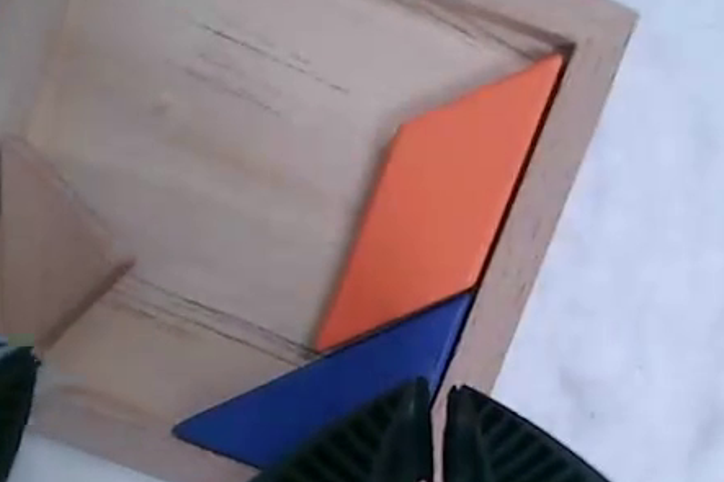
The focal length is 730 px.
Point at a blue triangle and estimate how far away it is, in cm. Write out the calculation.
Position in the image: (330, 383)
Endpoints: (210, 450), (456, 335)
Size in the image = √((456 − 210)² + (450 − 335)²) = 272 px
Actual size ≈ 5.6 cm
Depth = focal length × actual size ÷ size in the image = 730 × 5.6 ÷ 272 = 15.0 cm
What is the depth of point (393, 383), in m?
0.15
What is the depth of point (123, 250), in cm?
15.5
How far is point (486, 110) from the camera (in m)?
0.14
